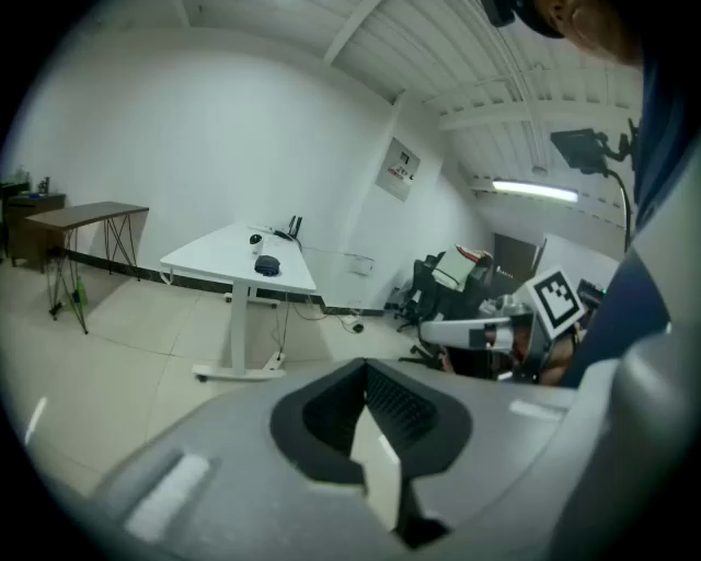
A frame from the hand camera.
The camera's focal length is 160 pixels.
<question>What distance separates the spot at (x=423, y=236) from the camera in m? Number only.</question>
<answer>2.2</answer>
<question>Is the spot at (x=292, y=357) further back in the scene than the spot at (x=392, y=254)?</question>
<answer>no</answer>
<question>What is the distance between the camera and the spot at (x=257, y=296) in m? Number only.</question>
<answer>1.6</answer>
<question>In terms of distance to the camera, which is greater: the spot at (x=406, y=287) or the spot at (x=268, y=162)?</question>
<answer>spot at (x=406, y=287)</answer>
